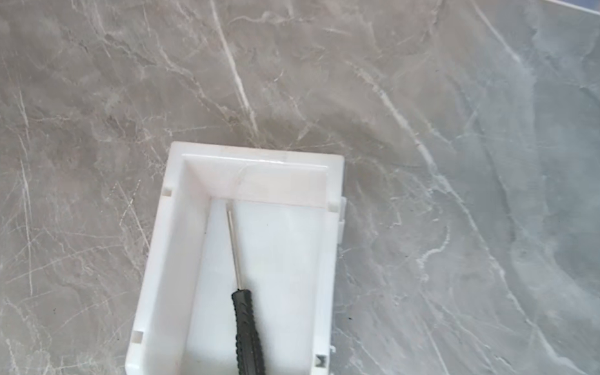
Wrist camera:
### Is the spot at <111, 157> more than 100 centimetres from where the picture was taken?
no

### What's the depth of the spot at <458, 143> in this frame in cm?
In this image, the depth of the spot at <458, 143> is roughly 38.2 centimetres.

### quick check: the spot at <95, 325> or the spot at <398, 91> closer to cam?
In the comparison between the spot at <95, 325> and the spot at <398, 91>, the closer to the camera is the spot at <95, 325>.

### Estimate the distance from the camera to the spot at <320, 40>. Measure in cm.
The camera is separated from the spot at <320, 40> by 43.2 centimetres.

